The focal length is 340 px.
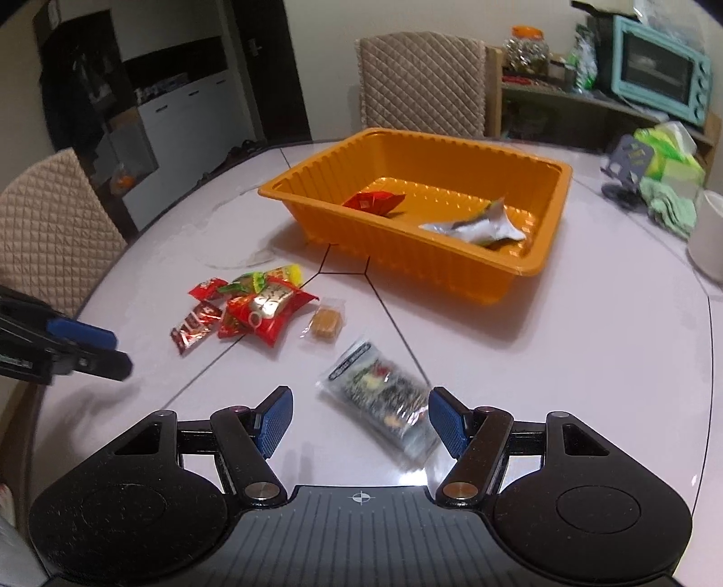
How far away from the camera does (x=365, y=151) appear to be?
415mm

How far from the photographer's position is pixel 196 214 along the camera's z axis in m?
0.46

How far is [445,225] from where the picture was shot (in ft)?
0.98

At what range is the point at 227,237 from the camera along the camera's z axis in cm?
39.9

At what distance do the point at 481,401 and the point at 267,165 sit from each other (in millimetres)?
537

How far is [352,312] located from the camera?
0.28 meters

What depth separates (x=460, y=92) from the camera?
3.031 ft

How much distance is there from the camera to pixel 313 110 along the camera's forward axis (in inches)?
51.30

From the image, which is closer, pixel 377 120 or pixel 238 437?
pixel 238 437

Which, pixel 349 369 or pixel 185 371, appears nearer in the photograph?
pixel 349 369

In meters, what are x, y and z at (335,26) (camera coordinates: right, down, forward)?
(-0.109, -1.138, 0.985)

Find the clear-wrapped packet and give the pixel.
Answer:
[384, 401]

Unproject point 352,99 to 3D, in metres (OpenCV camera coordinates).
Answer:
(-0.041, -0.906, 1.236)

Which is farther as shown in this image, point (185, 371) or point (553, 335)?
point (185, 371)

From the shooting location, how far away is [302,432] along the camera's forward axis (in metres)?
0.21

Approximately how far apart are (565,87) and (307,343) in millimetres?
1089

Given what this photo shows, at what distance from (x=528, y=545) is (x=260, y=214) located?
1.473ft

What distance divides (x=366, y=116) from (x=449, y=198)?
0.87 metres
